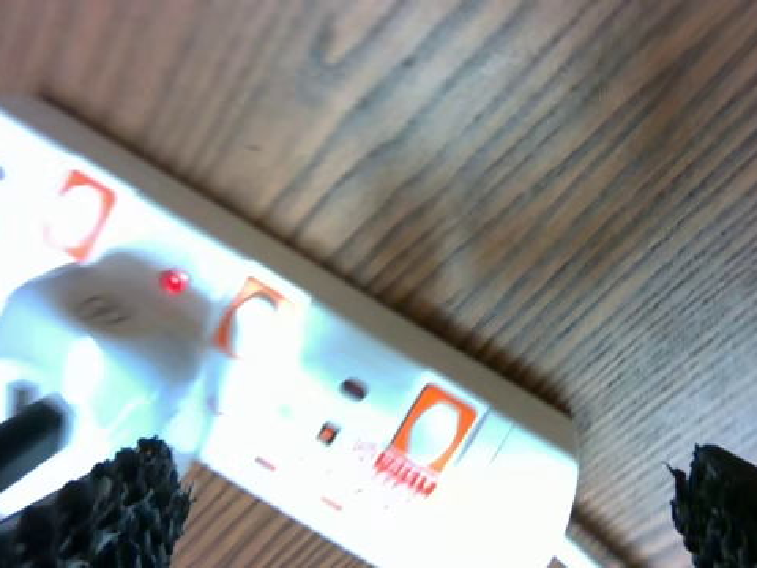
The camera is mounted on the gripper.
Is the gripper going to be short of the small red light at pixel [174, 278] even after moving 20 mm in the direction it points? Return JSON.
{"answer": true}
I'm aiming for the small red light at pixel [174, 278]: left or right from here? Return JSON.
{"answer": "left"}
